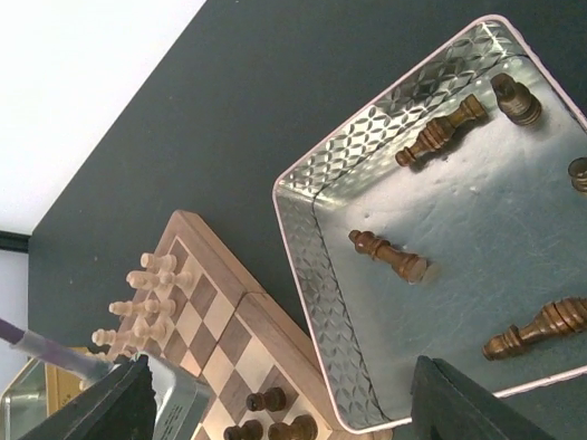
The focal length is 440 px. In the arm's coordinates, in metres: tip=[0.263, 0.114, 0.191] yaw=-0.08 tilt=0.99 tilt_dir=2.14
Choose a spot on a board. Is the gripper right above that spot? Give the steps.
Board: pixel (231, 336)
Going straight down, the gripper lands at: (524, 365)
Gap right in the picture ≈ -0.203 m
Gap up in the picture ≈ 0.020 m
Picture right, in the arm's axes = (cos(yaw), sin(yaw)) = (cos(-0.08), sin(-0.08)) = (0.997, -0.080)
Picture up, in the arm's axes = (-sin(yaw), cos(yaw)) = (0.080, 0.997)
Move = gap right × picture right + gap up × picture up = -0.203 × (0.997, -0.080) + 0.020 × (0.080, 0.997) = (-0.201, 0.036) m
Goal = tip + move = (0.263, 0.114) + (-0.201, 0.036) = (0.062, 0.150) m
Distance to move = √((-0.201)² + 0.036²) = 0.204 m
Lined up (within 0.02 m)? 0.204 ≥ 0.02, so no
